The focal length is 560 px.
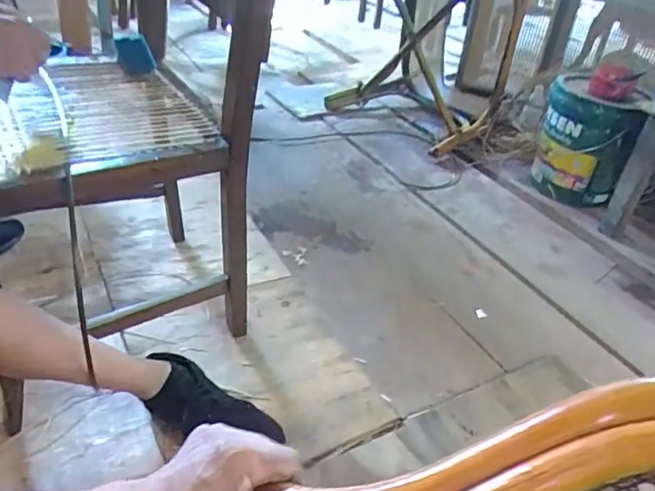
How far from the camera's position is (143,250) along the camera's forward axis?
4.434 ft

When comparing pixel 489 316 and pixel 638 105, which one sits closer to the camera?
pixel 489 316

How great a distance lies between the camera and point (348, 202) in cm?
168.5

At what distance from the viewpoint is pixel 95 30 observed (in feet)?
8.355

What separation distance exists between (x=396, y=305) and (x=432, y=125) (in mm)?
1113

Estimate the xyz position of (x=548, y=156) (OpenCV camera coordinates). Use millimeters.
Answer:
(713, -286, 1768)

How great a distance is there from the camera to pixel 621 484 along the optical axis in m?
0.307

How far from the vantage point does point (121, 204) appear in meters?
1.395

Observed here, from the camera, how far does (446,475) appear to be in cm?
33.3

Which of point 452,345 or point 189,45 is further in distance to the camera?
point 189,45

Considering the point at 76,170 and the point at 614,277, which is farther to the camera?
the point at 614,277

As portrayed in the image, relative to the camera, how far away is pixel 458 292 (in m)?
1.330

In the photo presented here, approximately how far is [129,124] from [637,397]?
0.875 metres

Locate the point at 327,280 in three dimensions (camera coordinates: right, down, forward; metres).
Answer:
(0.002, 0.082, 1.319)

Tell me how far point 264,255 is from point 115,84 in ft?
1.737

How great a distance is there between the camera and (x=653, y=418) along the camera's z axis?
30.1 cm

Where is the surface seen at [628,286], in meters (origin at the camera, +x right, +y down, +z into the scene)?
(0.793, 0.108, 1.439)

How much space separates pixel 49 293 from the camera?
1.241 metres

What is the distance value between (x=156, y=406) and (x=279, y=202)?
0.800 meters

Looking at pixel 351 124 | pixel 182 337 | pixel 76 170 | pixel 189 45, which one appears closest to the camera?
pixel 76 170

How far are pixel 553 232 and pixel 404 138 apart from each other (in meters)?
0.607

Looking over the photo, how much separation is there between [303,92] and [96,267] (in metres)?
1.593

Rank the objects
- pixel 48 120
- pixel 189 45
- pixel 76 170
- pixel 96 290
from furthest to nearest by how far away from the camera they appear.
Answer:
1. pixel 189 45
2. pixel 96 290
3. pixel 48 120
4. pixel 76 170
